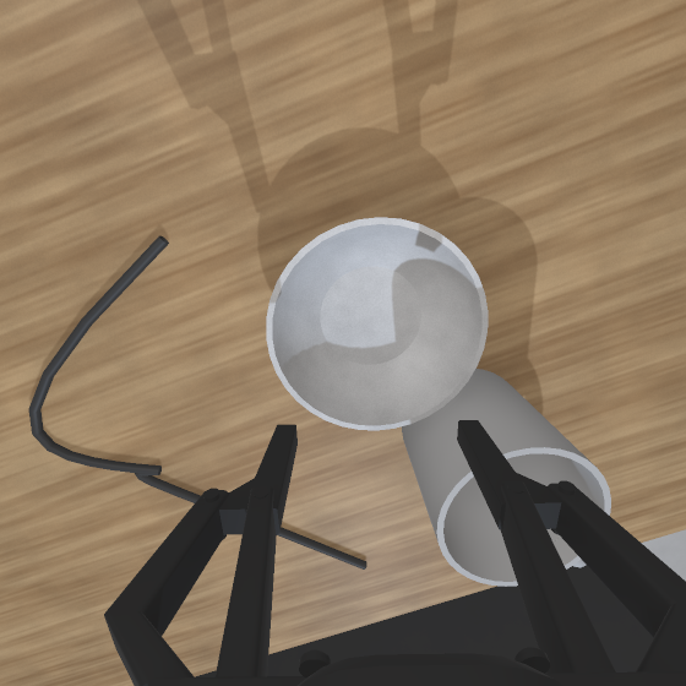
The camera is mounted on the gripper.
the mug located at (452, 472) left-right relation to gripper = right
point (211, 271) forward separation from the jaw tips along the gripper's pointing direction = 8 cm
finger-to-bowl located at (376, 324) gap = 8 cm
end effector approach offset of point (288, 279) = 5 cm
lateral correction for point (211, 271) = left
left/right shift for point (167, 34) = 9 cm left
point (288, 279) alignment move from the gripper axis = 4 cm left / 5 cm up
